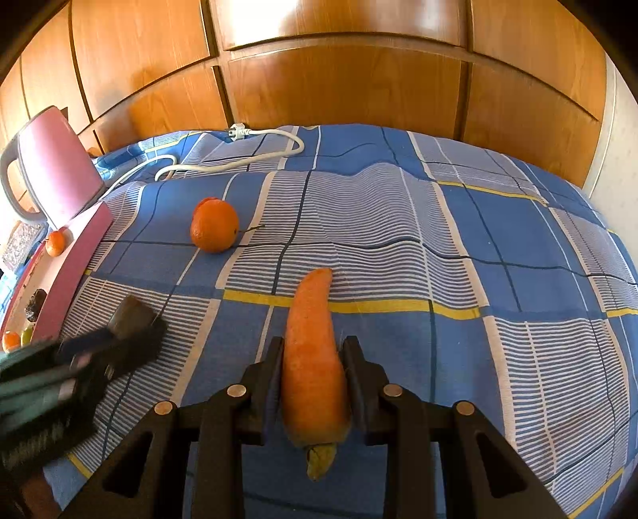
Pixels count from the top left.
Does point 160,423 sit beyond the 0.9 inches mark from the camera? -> yep
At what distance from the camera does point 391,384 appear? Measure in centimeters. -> 7.9 centimeters
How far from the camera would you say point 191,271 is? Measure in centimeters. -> 16.5 centimeters
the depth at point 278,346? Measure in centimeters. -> 10.7 centimeters
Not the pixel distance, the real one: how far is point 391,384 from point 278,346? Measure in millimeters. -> 52 millimeters
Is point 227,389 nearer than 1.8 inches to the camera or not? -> nope
